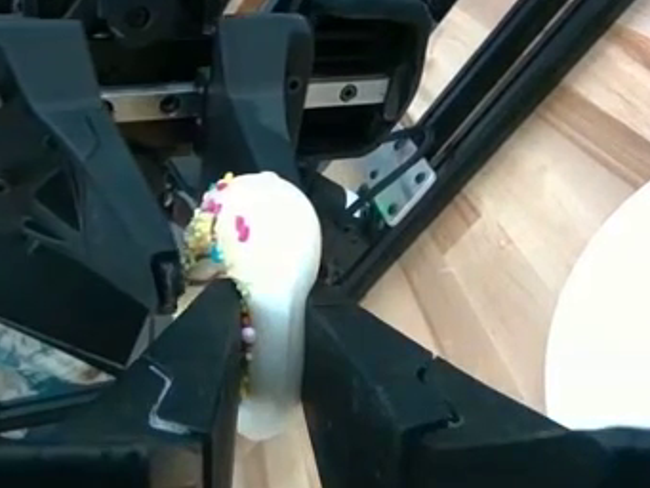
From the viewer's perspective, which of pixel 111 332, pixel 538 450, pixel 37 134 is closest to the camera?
pixel 538 450

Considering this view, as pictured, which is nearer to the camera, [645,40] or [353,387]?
[353,387]

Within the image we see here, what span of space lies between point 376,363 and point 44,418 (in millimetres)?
524

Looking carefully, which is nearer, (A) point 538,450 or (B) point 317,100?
(A) point 538,450

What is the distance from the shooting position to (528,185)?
0.411 m

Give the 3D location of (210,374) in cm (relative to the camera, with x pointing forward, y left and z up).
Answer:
(7.0, 1.3, -1.5)

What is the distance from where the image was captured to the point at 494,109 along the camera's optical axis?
1.431ft

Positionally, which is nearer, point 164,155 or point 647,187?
point 164,155

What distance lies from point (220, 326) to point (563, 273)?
31.2 centimetres

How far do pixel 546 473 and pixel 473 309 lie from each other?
1.209 feet

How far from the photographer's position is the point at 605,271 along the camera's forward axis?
32.7 cm

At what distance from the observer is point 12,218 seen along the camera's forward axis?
15.7 cm

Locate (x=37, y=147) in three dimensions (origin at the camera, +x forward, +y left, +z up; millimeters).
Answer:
(148, 73, 24)

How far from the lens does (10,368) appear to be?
280.4 cm

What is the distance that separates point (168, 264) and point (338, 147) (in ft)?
0.389

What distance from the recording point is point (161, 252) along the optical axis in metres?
0.117

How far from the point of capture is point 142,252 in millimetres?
118

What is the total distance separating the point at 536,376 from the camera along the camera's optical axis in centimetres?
34.8

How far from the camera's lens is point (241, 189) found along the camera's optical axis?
4.30 inches

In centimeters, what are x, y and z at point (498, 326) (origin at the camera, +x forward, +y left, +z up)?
(38.2, -9.7, -4.7)

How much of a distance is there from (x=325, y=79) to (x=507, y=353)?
226mm

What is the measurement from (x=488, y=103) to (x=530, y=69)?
33mm

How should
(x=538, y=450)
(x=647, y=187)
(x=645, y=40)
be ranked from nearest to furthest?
(x=538, y=450), (x=647, y=187), (x=645, y=40)
